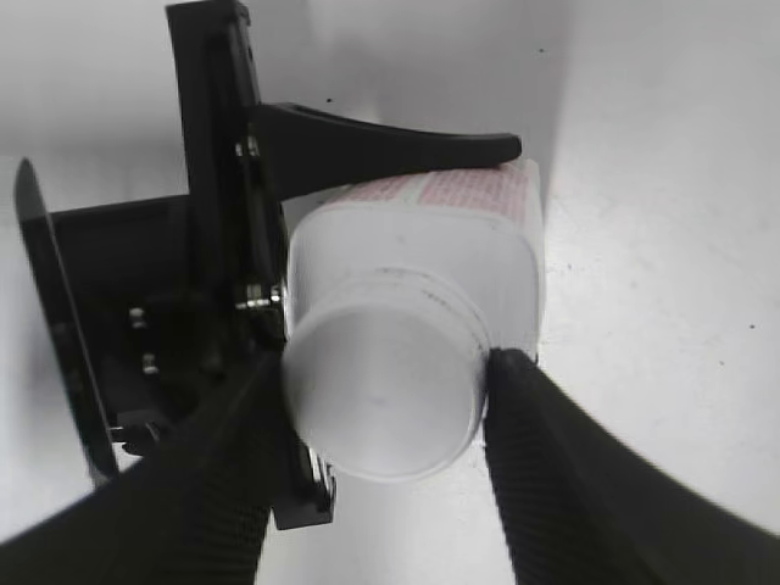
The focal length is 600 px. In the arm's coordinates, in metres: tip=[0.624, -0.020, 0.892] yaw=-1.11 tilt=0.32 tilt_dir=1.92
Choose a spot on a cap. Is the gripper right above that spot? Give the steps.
Cap: at (380, 393)
Where the gripper would land: (386, 395)
Offset right in the image: about 0.003 m
Offset up in the image: about 0.010 m
Image right, in the arm's axes = (cos(yaw), sin(yaw)) = (cos(-1.11), sin(-1.11)) = (0.445, -0.896)
Image up, in the arm's axes = (-sin(yaw), cos(yaw)) = (0.896, 0.445)
Move = offset right * image right + offset up * image up = 0.003 * (0.445, -0.896) + 0.010 * (0.896, 0.445) = (0.010, 0.002) m
Target = tip + move = (0.624, -0.020) + (0.010, 0.002) = (0.634, -0.018) m
Distance to move = sqrt(0.010^2 + 0.002^2) = 0.010 m
Lined up (within 0.02 m)? 0.010 < 0.02, so yes
